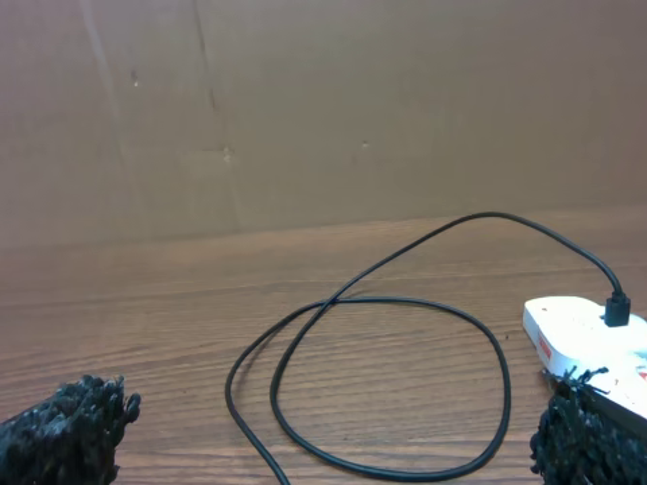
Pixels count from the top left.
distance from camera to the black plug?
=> ~29.2 cm.
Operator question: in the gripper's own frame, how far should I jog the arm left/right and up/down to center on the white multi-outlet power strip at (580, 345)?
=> 16.0 cm right, 11.3 cm down.
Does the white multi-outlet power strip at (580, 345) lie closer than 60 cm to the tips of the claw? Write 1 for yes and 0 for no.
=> 1
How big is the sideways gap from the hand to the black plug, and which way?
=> 18.6 cm right.
